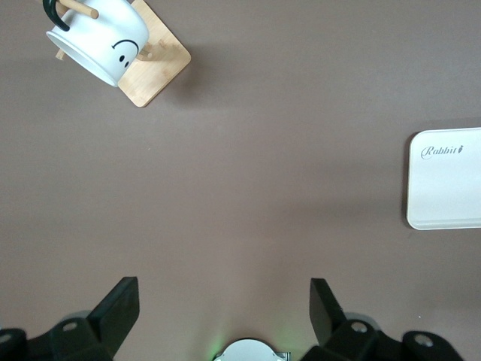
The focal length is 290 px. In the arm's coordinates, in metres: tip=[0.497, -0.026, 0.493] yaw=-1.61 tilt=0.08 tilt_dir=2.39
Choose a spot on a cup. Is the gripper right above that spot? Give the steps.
Cup: pixel (106, 43)
Going straight down, the gripper lands at: (249, 178)
Gap right in the image: about -0.152 m
Gap up in the image: about 0.198 m
Image right, in the arm's axes = (cos(yaw), sin(yaw)) = (cos(-1.61), sin(-1.61)) = (-0.039, -0.999)
Image up, in the arm's axes = (-sin(yaw), cos(yaw)) = (0.999, -0.039)
Move = gap right * image right + gap up * image up = -0.152 * (-0.039, -0.999) + 0.198 * (0.999, -0.039) = (0.204, 0.144) m
Goal = tip + move = (0.497, -0.026) + (0.204, 0.144) = (0.701, 0.118) m
Length of the move = sqrt(0.204^2 + 0.144^2) = 0.250 m
Lined up (within 0.02 m)? 0.250 >= 0.02, so no
